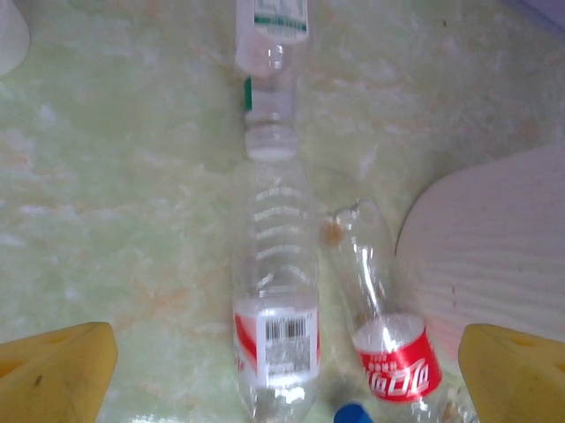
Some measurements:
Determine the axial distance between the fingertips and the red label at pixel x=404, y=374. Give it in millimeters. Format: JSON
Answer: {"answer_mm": 103}
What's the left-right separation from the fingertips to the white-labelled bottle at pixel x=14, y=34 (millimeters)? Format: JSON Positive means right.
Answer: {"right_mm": -182}
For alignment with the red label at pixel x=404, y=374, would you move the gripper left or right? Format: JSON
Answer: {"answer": "right"}
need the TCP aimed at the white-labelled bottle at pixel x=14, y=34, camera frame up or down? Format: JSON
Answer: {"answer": "up"}
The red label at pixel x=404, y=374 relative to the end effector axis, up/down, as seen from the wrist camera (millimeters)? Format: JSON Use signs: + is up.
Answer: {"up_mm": -167}
